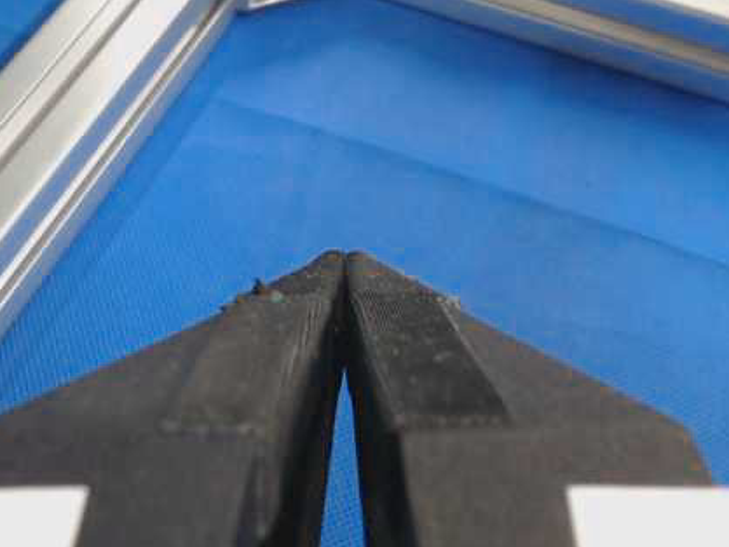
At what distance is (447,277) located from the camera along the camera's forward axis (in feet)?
0.84

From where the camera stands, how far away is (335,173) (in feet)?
0.90

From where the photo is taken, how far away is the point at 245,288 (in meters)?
0.25

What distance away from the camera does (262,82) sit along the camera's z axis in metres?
0.29

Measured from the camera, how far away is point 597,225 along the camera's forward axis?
0.27 meters

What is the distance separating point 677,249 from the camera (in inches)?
10.55

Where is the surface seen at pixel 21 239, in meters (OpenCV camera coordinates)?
(-0.074, -0.007, 0.236)

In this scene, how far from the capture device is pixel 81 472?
2.80 inches

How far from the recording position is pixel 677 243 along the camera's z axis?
0.882 ft

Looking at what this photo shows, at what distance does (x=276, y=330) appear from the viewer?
0.356ft

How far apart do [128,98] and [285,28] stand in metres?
0.06

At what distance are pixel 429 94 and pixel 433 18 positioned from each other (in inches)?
1.27

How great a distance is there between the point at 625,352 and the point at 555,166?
2.22 inches

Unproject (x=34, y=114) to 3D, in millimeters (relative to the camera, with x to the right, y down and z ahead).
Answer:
(-77, -37, 256)

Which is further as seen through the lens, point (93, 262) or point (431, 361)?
point (93, 262)

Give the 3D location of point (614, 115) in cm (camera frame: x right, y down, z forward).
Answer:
(6.6, -4.2, 29.4)

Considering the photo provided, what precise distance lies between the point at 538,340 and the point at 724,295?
0.05m

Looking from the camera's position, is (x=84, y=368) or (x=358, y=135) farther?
(x=358, y=135)

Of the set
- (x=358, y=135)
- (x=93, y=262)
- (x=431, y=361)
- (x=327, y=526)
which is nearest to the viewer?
(x=431, y=361)

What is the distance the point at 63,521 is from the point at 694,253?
0.735 feet

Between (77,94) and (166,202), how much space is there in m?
0.03

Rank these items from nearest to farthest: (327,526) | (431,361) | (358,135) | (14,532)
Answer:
(14,532)
(431,361)
(327,526)
(358,135)

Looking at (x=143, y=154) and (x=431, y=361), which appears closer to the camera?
(x=431, y=361)
